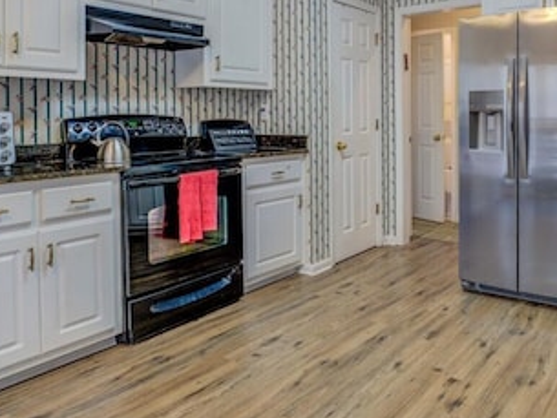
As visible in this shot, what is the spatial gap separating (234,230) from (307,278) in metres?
0.78

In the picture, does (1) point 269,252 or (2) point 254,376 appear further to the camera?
(1) point 269,252

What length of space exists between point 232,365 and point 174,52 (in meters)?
2.13

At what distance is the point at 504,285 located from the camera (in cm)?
323

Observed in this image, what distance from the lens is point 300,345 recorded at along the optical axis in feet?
9.26

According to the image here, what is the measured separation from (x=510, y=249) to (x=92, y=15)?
2.68m

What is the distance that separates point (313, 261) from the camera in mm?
4111

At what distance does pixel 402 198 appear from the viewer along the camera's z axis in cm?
488

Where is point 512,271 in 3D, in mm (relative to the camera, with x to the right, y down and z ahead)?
(1436, 386, 3177)

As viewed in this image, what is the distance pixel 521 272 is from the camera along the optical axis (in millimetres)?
3134

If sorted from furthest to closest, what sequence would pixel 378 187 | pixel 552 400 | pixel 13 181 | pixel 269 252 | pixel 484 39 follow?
pixel 378 187 → pixel 269 252 → pixel 484 39 → pixel 13 181 → pixel 552 400

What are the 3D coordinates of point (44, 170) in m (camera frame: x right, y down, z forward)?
(-1.01, -0.18, 2.66)

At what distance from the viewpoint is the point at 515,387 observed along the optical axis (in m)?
2.21

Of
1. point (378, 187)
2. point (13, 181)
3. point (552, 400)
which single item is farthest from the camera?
point (378, 187)

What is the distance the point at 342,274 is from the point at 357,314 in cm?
86

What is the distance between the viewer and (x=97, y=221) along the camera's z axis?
111 inches

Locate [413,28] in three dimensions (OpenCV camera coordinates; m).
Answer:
(1.55, -2.07, 5.94)

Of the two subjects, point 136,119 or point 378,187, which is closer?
point 136,119

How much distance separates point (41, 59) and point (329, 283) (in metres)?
2.19

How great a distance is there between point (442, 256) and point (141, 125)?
2551 mm

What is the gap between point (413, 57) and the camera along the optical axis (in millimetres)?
5976

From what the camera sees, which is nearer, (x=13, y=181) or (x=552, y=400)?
(x=552, y=400)

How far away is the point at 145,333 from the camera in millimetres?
3014
